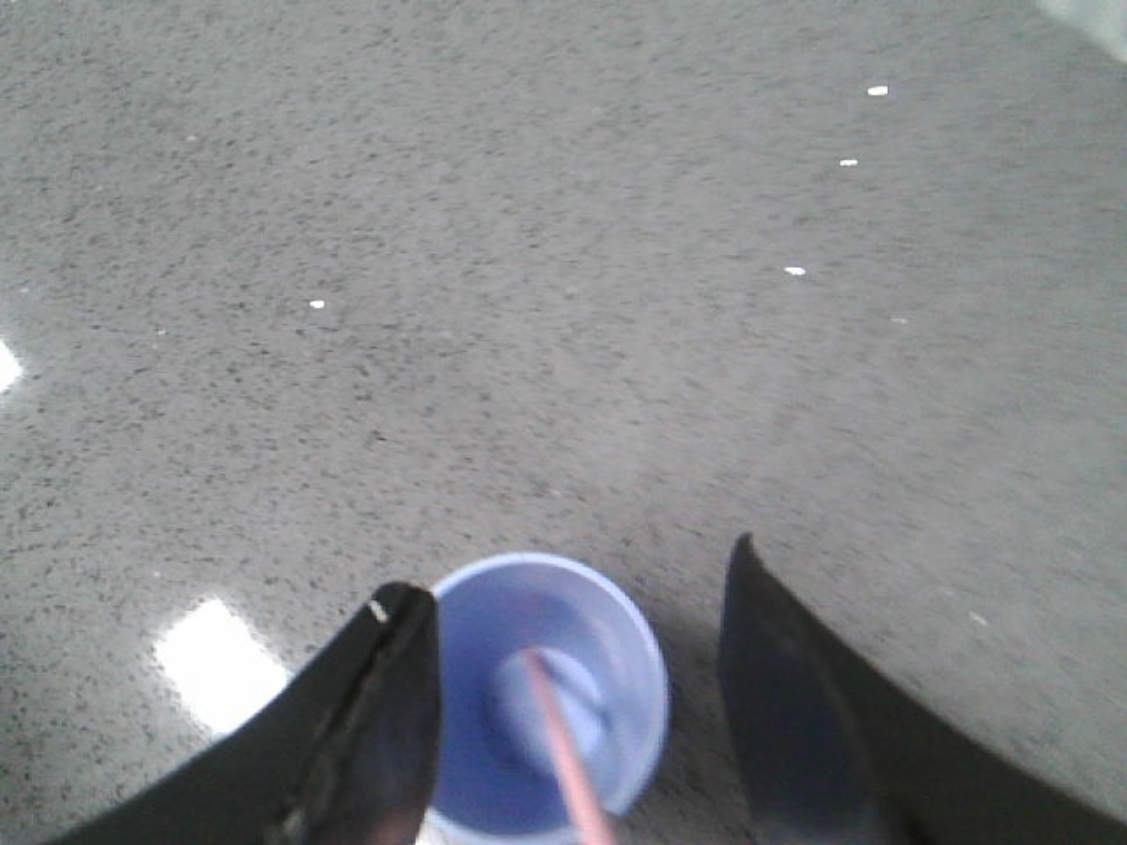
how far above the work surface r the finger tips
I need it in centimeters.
23.5
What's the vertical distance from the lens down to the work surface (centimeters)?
35.4
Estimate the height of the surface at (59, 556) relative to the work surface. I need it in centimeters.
0.0
